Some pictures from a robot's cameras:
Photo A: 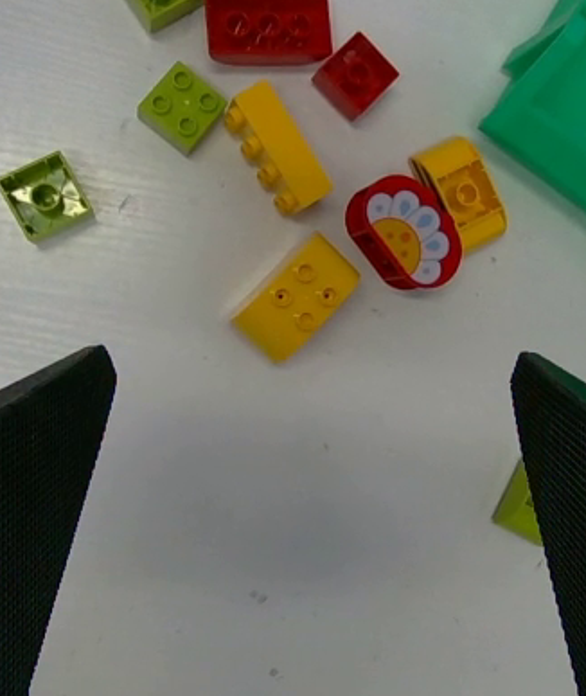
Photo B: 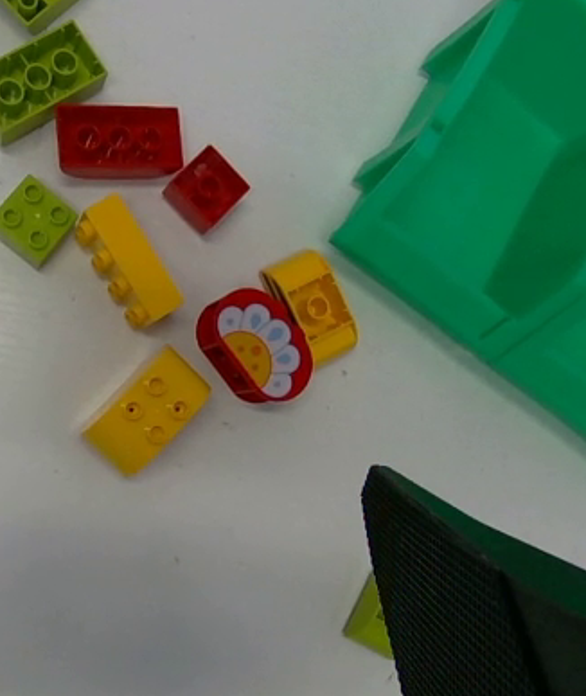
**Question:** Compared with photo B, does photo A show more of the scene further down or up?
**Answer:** down

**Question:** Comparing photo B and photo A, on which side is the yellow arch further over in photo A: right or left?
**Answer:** right

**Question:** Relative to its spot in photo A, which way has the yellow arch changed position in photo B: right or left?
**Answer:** left

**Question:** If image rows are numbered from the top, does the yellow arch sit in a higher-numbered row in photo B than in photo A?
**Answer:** yes

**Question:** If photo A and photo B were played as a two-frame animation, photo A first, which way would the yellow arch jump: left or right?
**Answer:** left

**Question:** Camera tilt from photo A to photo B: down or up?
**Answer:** up

